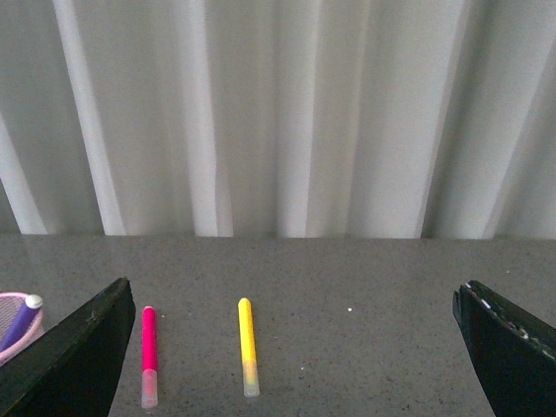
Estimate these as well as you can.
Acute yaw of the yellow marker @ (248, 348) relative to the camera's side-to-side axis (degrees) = 83
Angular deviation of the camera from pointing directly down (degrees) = 61
